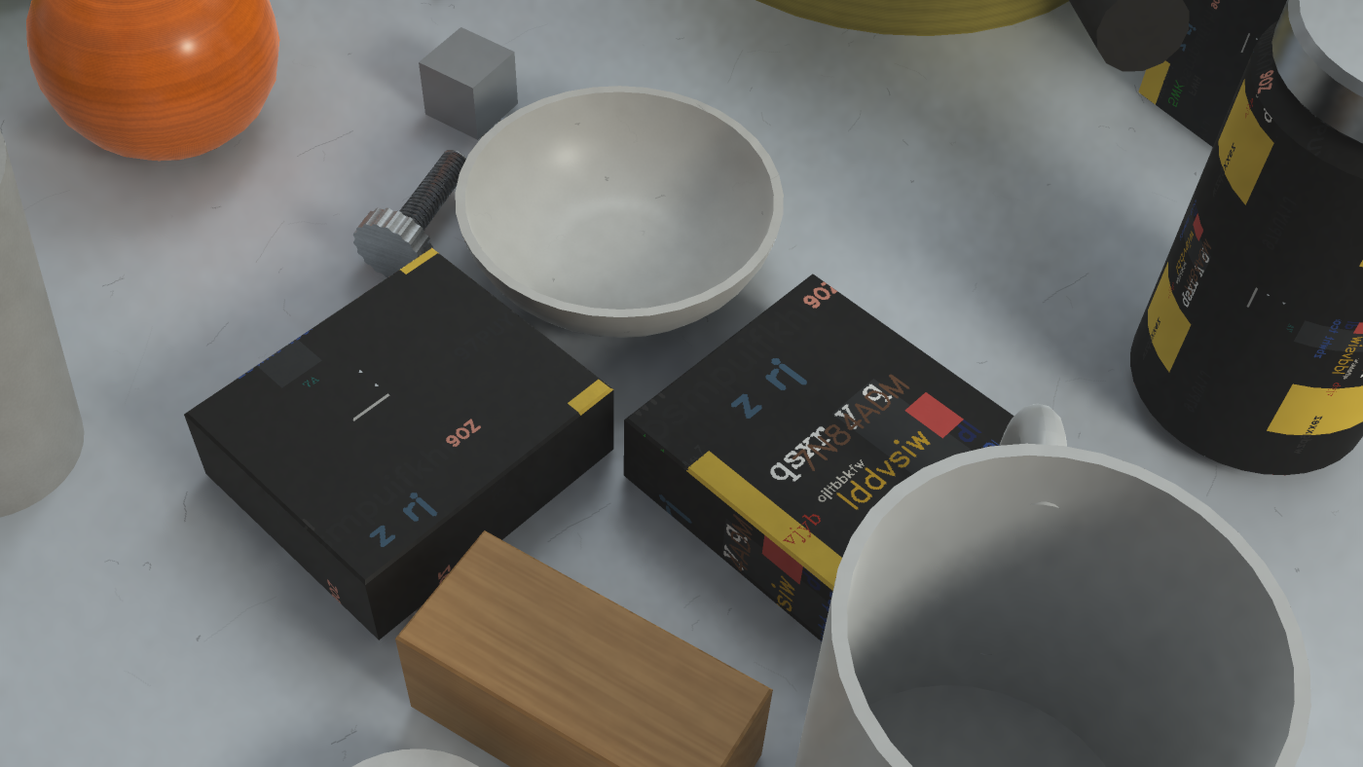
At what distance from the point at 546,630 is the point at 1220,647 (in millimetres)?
151

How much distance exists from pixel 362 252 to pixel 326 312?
22 millimetres

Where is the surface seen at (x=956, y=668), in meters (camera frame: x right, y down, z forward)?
(0.070, 0.072, 0.381)

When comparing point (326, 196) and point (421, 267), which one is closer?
point (421, 267)

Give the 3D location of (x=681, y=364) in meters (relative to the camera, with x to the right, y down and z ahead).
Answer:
(0.000, -0.006, 0.458)

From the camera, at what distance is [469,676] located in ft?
1.147

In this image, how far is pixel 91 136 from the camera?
477mm

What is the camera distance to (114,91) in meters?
0.457

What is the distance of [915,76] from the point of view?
1.791ft

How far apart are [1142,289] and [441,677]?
10.28 inches

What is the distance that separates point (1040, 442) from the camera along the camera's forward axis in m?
0.329

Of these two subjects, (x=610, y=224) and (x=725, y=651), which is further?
(x=610, y=224)

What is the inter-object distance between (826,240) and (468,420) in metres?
0.148

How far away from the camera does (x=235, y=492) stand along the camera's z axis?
413mm

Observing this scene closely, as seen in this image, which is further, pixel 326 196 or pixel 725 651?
pixel 326 196

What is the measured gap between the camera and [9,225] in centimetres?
35.6

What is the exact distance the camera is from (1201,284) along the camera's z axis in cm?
40.4
